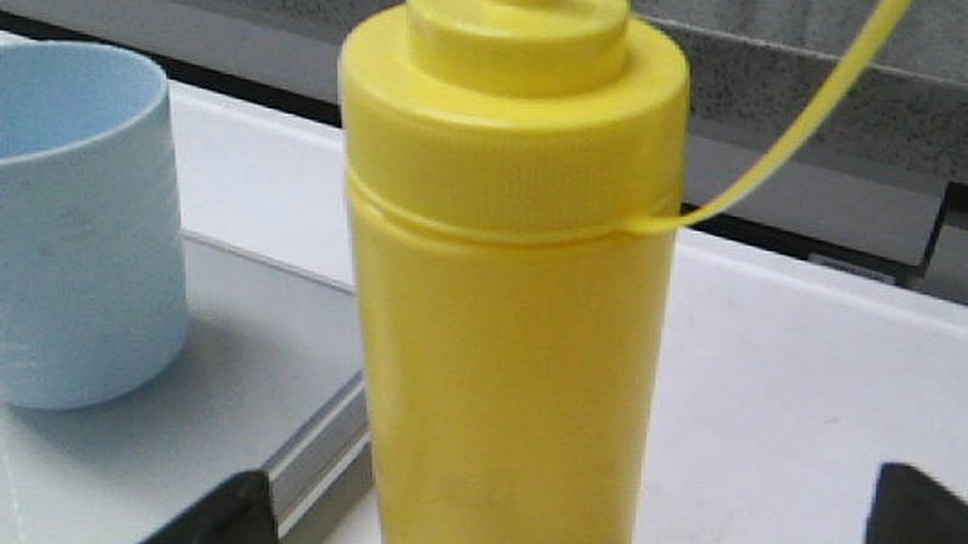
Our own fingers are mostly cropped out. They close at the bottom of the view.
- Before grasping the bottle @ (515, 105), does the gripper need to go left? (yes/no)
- Yes.
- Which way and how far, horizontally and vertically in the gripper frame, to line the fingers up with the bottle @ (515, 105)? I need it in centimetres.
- Left: 1 cm; up: 5 cm.
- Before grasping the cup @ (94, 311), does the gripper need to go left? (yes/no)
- Yes.
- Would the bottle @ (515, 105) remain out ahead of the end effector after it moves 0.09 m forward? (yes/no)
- No.
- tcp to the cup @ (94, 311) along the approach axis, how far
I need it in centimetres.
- 12 cm.
